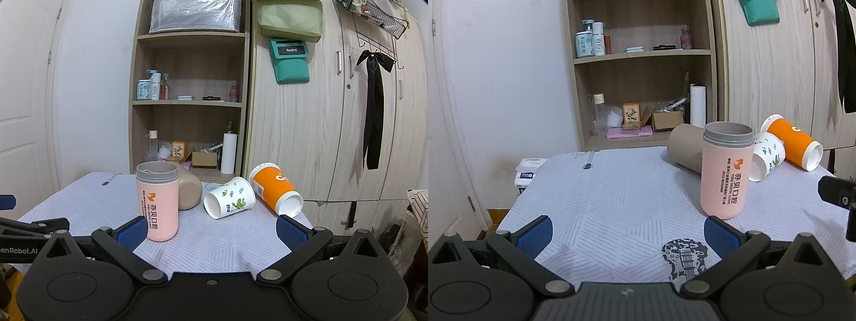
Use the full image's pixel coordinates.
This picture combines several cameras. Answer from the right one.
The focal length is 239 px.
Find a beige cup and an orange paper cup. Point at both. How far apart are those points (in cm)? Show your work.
Beige cup: at (687, 150), depth ≈ 38.3 cm
Orange paper cup: at (793, 146), depth ≈ 37.4 cm
Offset in the image plane ≈ 22.2 cm
Depth offset = 38.3 - 37.4 = 0.9 cm
Distance = √(offset in the image plane² + depth offset²) = √(22.2² + 0.9²) = 22.2 cm
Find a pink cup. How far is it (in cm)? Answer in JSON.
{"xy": [724, 173], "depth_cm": 24.4}
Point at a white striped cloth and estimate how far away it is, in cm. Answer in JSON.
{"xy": [610, 195], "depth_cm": 35.9}
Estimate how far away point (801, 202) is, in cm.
28.1
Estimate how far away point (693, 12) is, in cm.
77.0
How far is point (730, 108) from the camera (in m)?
0.70
